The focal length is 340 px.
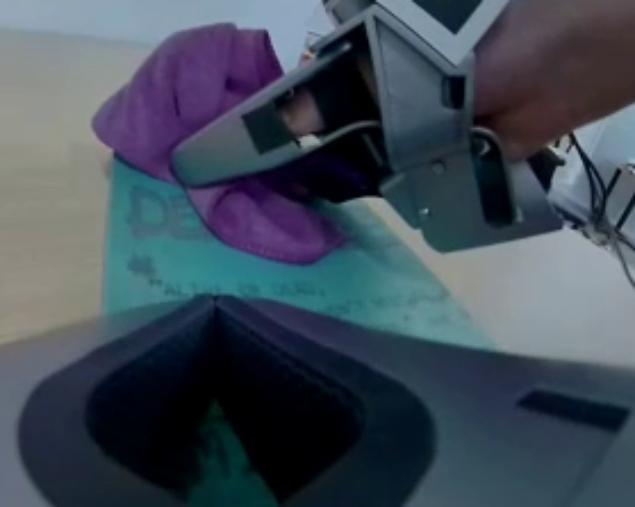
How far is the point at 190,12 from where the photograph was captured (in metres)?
0.655

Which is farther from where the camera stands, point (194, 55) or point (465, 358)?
point (194, 55)

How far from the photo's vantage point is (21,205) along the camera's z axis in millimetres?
157

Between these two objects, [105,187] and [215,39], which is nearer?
[215,39]

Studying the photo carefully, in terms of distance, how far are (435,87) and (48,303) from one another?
0.180m

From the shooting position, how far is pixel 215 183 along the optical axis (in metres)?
0.164

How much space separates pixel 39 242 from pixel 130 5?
71.3 cm

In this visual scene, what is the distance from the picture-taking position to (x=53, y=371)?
0.203ft

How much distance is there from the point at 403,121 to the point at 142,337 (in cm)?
10.4

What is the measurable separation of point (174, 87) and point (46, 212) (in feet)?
0.371

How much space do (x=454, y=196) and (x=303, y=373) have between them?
0.100 metres

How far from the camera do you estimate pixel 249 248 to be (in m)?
0.182

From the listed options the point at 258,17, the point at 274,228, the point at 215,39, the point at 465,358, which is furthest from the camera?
the point at 258,17

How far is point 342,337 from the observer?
96 mm

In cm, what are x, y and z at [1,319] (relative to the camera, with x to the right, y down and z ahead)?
(-12.7, 4.0, 11.3)

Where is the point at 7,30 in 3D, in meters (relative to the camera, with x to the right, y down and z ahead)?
(-0.582, -0.392, 0.377)

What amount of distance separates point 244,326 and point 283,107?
3.28 inches

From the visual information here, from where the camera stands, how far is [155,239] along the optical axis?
15.5 centimetres

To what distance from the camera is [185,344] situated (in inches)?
3.86

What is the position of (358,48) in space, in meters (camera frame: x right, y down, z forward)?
(0.018, -0.070, 0.111)

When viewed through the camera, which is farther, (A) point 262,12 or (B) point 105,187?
(A) point 262,12

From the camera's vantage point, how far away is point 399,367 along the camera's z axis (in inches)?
3.24

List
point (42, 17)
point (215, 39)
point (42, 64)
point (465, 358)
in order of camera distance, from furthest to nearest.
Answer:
point (42, 17) → point (42, 64) → point (215, 39) → point (465, 358)
